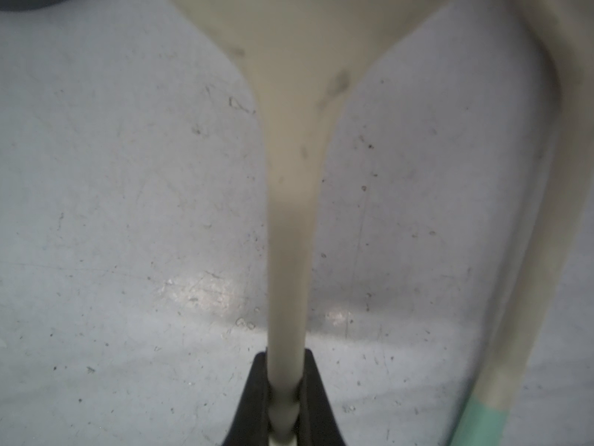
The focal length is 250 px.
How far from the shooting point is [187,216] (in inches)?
3.89

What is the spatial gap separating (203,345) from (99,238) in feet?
0.206

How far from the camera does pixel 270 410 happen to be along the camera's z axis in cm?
7.9

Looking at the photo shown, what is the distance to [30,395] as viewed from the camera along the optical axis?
0.122 m

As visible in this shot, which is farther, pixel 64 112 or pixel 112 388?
pixel 112 388

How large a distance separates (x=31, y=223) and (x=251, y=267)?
3.77 inches

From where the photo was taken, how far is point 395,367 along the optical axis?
0.114 metres

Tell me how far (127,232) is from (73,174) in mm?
29

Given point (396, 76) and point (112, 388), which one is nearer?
point (396, 76)

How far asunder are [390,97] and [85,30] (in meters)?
0.109

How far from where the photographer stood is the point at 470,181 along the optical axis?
0.095m

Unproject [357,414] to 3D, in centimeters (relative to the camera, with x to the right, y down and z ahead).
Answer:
(2.8, 8.5, 12.1)

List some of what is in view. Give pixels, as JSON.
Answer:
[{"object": "cream spatula", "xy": [286, 155]}]

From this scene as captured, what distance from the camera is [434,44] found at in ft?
0.277

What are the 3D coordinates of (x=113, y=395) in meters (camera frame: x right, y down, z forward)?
(-0.093, 0.081, 0.121)

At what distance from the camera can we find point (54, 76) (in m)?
0.086

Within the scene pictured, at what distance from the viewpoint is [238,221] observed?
0.099 meters
